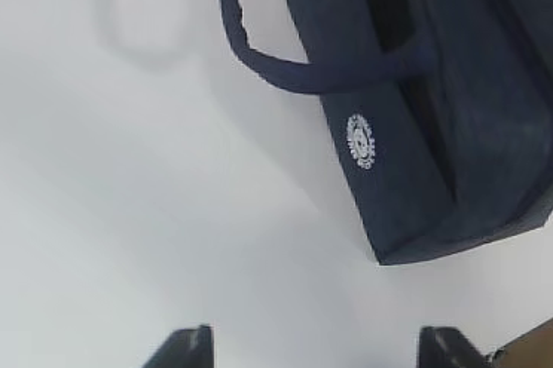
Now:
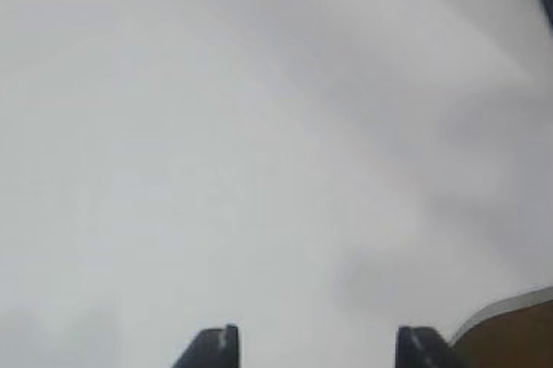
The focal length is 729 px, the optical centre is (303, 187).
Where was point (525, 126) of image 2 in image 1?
[323, 267]
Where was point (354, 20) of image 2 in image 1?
[155, 160]
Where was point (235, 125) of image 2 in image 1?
[60, 315]
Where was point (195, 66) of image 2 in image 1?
[3, 248]
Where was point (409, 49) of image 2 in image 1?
[213, 190]
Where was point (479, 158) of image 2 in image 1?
[288, 310]
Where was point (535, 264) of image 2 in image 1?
out of view
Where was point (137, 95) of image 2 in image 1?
out of view
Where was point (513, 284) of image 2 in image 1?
out of view
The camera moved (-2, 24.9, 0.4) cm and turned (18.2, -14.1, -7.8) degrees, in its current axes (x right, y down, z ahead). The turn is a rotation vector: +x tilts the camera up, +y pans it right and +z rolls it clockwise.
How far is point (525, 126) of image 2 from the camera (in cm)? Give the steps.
Same point in image 1: (323, 267)
Lens distortion: small
Without the rotation = (323, 267) rotated by (-18.2, 14.1, 7.8) degrees = (489, 543)
Parallax in y = 543 - 126 = 417 px
Pixels from centre = 543 - 187 = 356 px
Depth = (focal length * move down - pixels from centre * move ahead) / parallax = (729 * 24.9 - 356 * 0.4) / 417 = (18152.1 - 142.4) / 417 = 18009.7 / 417 = 43.2 cm
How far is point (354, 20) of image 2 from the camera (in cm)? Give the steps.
Same point in image 1: (155, 160)
Lens distortion: small
Without the rotation = (155, 160) rotated by (-18.2, 14.1, 7.8) degrees = (324, 388)
Parallax in y = 388 - 20 = 368 px
Pixels from centre = 388 - 187 = 201 px
Depth = (focal length * move down - pixels from centre * move ahead) / parallax = (729 * 24.9 - 201 * 0.4) / 368 = (18152.1 - 80.4) / 368 = 18071.7 / 368 = 49.1 cm
